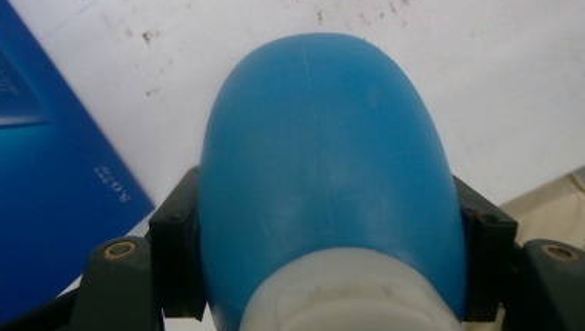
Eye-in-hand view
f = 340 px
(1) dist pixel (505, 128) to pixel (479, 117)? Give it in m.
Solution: about 0.025 m
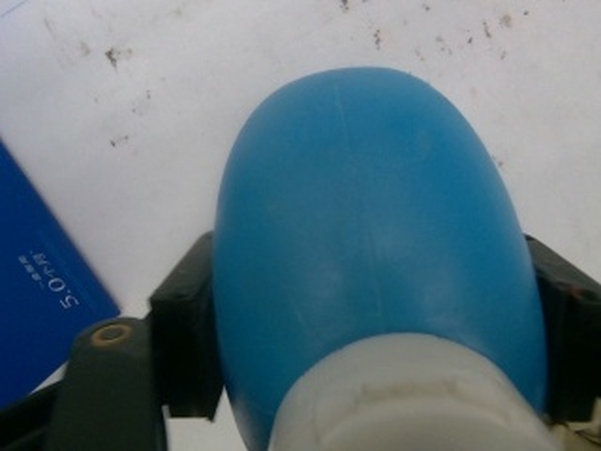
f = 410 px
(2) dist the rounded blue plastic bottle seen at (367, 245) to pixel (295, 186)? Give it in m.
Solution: about 0.018 m
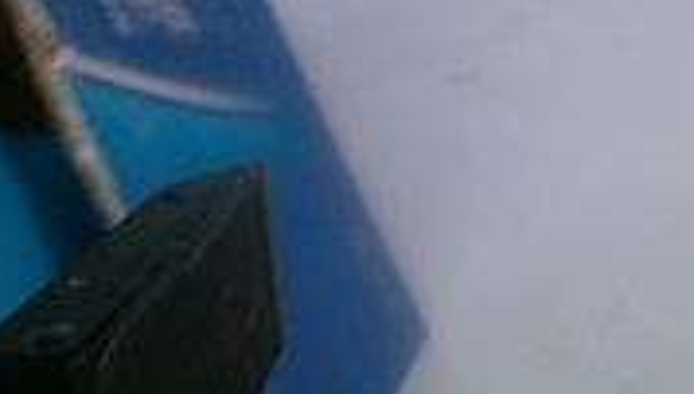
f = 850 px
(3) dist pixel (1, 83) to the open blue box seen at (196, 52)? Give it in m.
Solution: about 0.116 m
